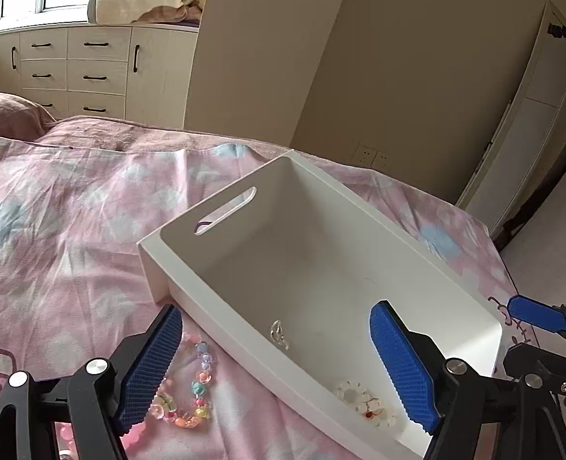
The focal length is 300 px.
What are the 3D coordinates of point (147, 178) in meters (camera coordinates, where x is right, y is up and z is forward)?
(-0.177, 0.068, 0.361)

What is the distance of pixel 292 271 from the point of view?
334mm

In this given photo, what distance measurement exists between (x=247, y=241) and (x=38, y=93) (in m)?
1.594

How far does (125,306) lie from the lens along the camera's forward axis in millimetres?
247

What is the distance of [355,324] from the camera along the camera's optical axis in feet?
1.002

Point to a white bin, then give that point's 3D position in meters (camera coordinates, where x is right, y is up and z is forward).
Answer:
[173, 257], at (-0.075, -0.019, 0.195)

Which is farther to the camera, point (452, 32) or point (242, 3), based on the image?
point (452, 32)

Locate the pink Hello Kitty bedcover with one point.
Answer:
(3, 259)

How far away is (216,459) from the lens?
7.20 inches

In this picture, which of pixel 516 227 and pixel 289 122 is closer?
pixel 289 122

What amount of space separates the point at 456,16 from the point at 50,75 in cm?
178.1

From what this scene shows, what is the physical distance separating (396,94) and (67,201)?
3.481ft

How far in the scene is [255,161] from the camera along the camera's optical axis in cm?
41.2

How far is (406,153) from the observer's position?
1.149 meters

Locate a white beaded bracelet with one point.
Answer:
(368,405)

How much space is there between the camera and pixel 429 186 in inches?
49.51

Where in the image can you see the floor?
(562, 234)

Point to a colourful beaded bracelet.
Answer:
(192, 394)

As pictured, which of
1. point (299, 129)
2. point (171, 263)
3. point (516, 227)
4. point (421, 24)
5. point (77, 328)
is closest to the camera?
point (171, 263)

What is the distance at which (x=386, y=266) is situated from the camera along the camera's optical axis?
287mm

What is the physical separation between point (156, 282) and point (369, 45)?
97.6 cm

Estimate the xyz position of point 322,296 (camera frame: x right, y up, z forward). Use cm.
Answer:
(4.3, -7.2, 32.1)
